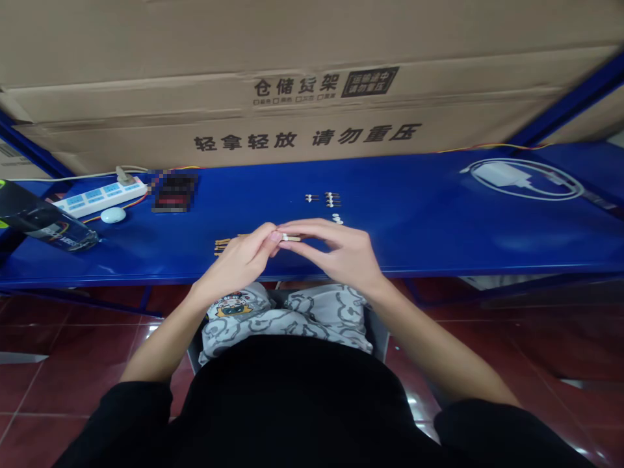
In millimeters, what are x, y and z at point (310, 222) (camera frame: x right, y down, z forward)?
(-4, -18, 262)

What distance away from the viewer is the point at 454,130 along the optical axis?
23.25 inches

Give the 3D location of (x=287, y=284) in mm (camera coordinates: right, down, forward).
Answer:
(-112, 305, 947)

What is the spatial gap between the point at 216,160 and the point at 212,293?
0.439 metres

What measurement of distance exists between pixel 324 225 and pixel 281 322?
0.375 metres

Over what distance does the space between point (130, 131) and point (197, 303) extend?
1.575ft

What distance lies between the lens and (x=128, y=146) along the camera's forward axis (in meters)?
0.366

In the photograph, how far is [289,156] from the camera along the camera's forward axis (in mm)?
519

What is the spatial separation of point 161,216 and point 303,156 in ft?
1.275

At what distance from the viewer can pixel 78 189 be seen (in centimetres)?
39.0

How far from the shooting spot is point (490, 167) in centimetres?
57.4

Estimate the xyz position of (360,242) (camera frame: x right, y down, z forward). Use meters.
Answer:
(0.049, 0.013, 0.256)

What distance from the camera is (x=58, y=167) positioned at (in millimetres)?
340

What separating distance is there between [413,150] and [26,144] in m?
0.905

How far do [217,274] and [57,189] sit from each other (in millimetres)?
609

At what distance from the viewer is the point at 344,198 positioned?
0.468 metres

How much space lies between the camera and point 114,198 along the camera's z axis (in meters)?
0.342

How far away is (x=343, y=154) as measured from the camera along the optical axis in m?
0.560
